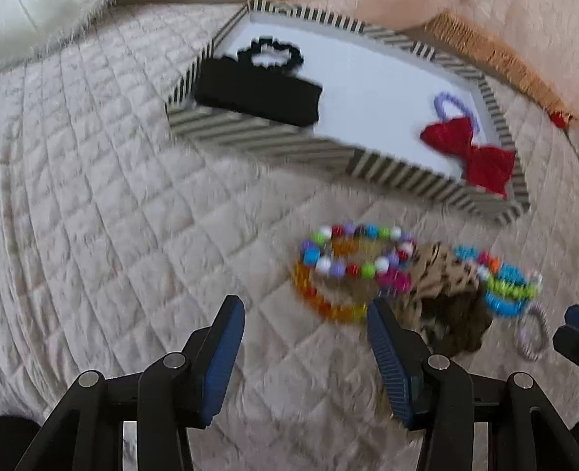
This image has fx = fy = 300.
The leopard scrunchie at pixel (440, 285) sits 170 millimetres from the camera.
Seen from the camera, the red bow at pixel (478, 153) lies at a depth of 246 millimetres.
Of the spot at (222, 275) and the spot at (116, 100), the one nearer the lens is the spot at (222, 275).
